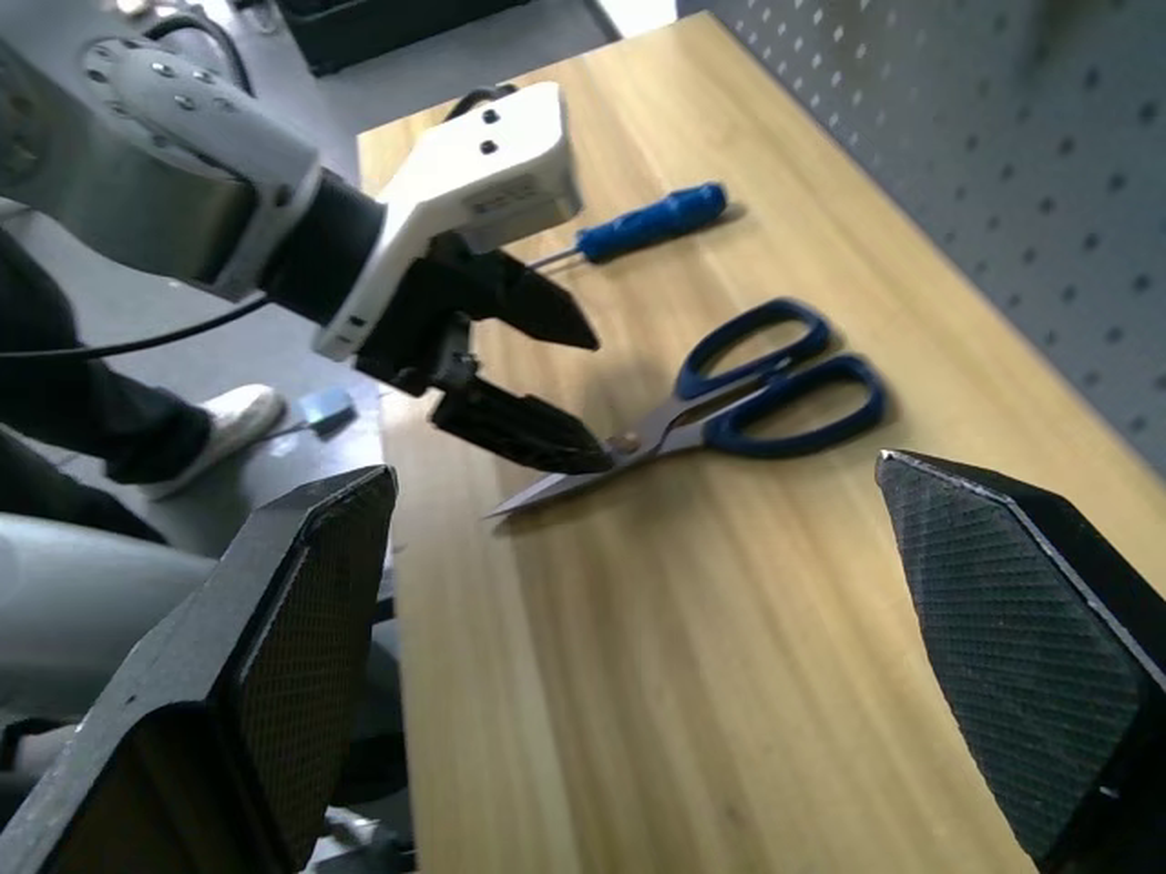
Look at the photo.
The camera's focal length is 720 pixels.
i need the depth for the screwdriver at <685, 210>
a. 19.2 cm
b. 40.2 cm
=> b
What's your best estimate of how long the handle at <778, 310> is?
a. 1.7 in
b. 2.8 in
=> b
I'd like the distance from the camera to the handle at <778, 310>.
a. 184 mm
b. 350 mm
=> b
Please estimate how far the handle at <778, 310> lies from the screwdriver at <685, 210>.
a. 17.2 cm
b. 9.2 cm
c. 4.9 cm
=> b
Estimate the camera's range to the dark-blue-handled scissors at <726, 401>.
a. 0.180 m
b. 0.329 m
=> b
